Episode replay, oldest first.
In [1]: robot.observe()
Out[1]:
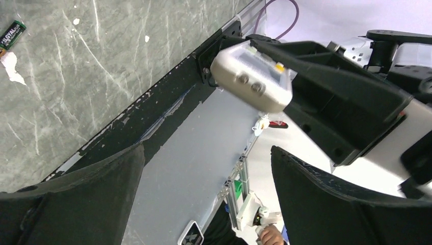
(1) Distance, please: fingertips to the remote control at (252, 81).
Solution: From the fingertips, the distance to the remote control at (252, 81) comes to 2.2 inches.
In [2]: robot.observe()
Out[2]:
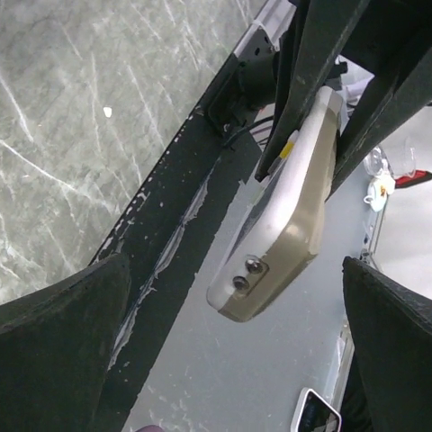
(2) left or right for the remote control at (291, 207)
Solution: The remote control at (291, 207) lies to the gripper's right.
